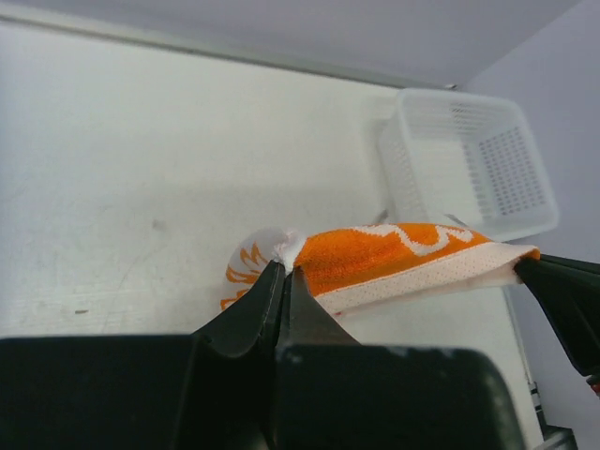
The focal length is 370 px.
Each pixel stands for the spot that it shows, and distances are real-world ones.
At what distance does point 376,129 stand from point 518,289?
0.437 metres

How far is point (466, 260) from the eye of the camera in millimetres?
198

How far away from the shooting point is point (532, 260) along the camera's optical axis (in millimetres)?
257

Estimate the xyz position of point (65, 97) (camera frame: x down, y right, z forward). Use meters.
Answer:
(-0.165, -0.291, 0.456)

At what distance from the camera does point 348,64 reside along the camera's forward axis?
2.262ft

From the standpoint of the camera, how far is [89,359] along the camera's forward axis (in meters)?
0.032

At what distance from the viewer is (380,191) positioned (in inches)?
25.47

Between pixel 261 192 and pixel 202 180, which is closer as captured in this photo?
pixel 202 180

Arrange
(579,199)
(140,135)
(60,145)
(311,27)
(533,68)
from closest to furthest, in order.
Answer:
(60,145) < (140,135) < (311,27) < (579,199) < (533,68)

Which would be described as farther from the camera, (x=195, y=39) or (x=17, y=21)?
(x=195, y=39)

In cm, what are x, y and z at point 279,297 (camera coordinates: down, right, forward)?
(1.9, -0.5, 10.5)

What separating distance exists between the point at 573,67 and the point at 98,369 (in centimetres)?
84.9

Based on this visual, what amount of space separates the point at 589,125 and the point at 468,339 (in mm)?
428

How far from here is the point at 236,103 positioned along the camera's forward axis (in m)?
0.565

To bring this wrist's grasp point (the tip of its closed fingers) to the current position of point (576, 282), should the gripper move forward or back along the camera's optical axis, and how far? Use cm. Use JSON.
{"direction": "forward", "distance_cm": 8.3}

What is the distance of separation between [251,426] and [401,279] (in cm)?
13.1

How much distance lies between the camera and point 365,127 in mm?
673

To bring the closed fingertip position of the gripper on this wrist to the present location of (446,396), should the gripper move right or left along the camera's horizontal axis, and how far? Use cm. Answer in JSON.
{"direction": "right", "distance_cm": 1.7}

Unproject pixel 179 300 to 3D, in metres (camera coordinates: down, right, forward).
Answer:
(0.087, -0.146, 0.452)

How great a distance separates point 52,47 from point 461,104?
2.197 ft

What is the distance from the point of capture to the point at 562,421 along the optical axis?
27.60 inches

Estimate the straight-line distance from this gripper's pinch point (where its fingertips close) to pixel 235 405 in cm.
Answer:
9.5

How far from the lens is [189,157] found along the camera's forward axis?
508 mm

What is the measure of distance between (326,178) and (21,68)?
0.430 m

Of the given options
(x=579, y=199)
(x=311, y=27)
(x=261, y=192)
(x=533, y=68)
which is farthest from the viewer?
(x=533, y=68)

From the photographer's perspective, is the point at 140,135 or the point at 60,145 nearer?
the point at 60,145

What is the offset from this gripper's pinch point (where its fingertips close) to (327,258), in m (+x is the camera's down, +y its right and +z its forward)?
(-0.004, 0.018, 0.012)
